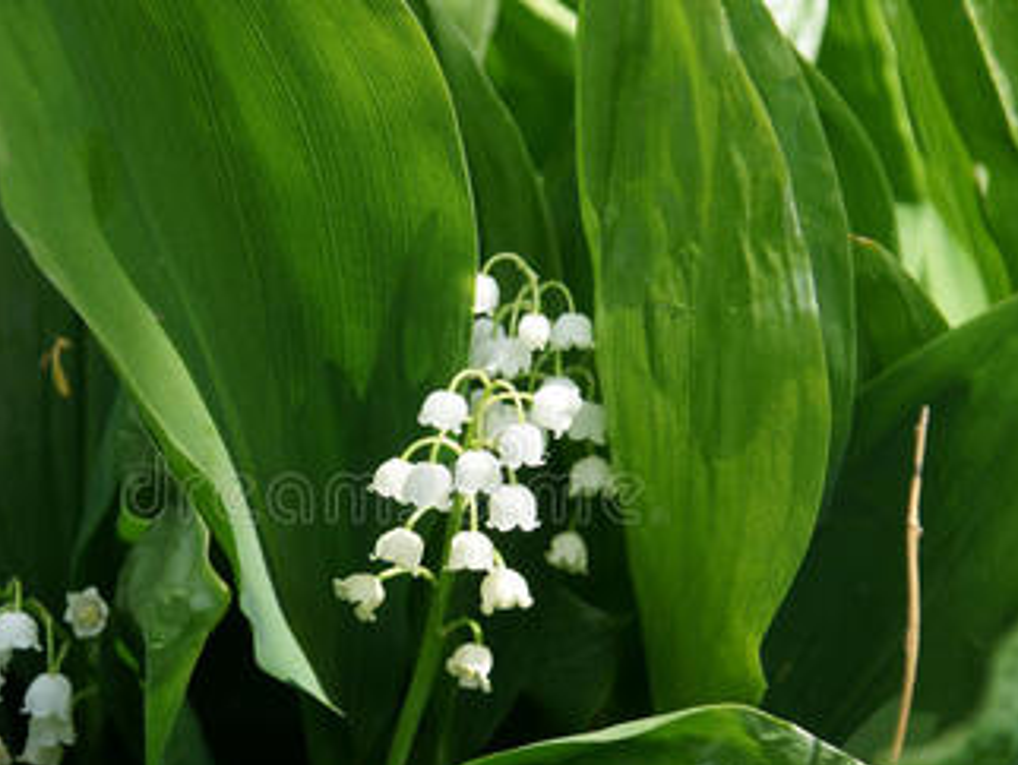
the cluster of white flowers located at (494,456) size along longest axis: 77 mm.
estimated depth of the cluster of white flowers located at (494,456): 481 mm.
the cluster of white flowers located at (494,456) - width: 39 mm.
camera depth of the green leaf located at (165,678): 439 mm.
